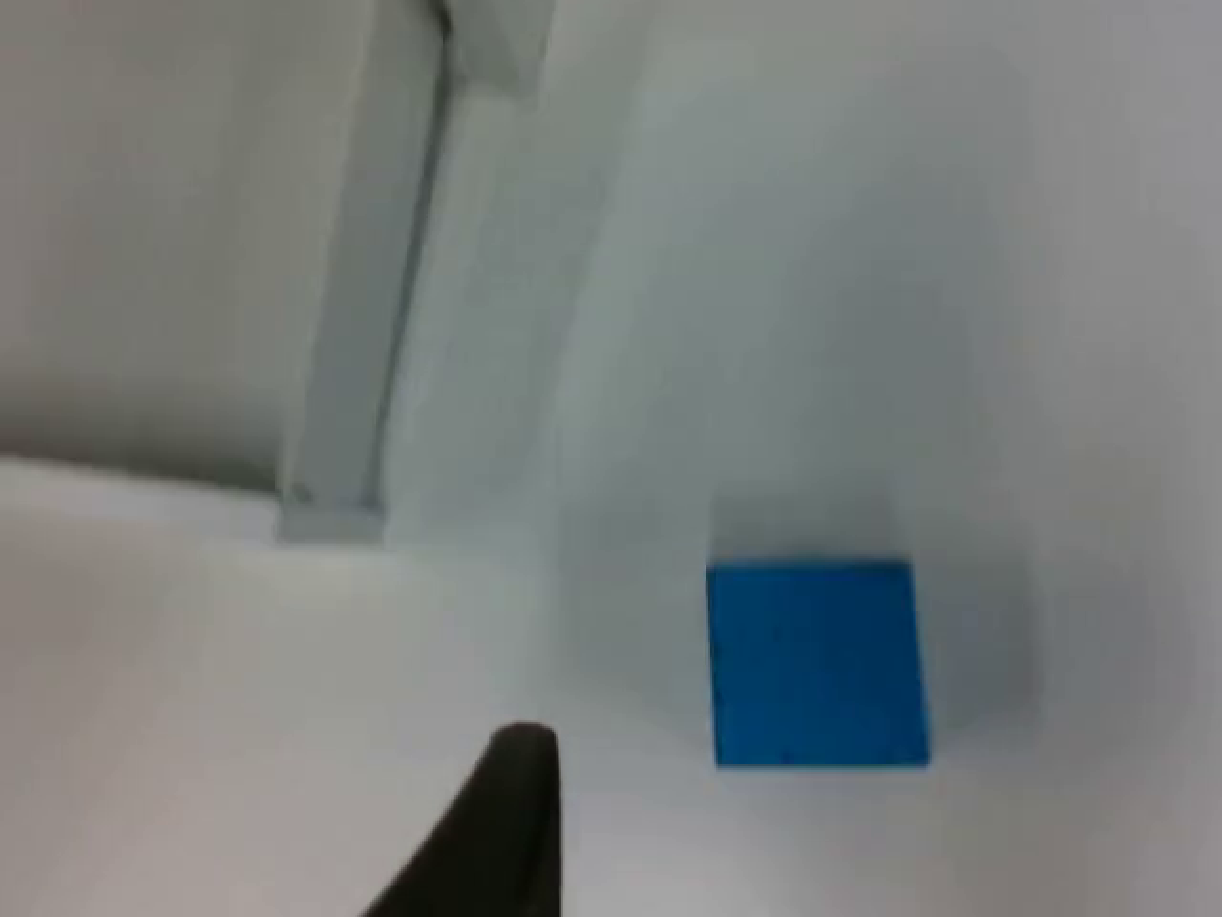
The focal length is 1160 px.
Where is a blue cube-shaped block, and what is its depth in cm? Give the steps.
Pixel: (816, 654)
Opposite edges: (712, 666), (918, 661)
Size in pixels = sqrt((918 - 712)^2 + (666 - 661)^2) = 206 px
Actual size: about 4.6 cm
Depth = focal length * actual size / size in pixels = 1160 * 4.6 / 206 = 25.9 cm
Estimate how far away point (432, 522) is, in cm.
33.2
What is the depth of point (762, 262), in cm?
34.1
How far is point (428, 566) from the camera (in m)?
0.329
